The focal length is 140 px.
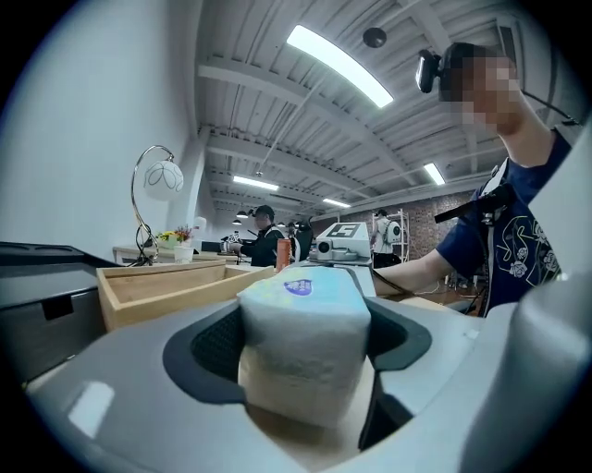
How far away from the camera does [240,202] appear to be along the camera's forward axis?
5070 millimetres

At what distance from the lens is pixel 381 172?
3.35 metres

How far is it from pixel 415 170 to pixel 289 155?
115.88 inches

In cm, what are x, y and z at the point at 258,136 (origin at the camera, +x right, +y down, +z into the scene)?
(-80.6, -204.7, 247.3)

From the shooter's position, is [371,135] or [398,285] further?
[371,135]

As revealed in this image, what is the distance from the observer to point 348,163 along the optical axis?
10.744 feet

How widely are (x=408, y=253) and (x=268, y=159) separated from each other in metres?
4.72

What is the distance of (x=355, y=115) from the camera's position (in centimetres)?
180.9

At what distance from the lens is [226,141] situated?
2.36 metres

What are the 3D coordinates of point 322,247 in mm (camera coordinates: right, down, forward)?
(41, 20, 231)

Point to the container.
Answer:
[158,286]

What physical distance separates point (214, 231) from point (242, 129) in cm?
370.9

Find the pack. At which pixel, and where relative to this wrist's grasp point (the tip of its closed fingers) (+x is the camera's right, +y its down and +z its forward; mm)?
[305, 323], offset (-4, -11, -50)

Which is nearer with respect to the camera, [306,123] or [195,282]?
[195,282]

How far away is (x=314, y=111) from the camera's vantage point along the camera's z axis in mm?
1615

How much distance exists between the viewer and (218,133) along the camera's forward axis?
2281mm

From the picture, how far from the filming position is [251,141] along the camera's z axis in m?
2.60

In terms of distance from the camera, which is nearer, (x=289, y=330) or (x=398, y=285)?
(x=289, y=330)

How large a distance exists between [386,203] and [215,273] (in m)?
5.33
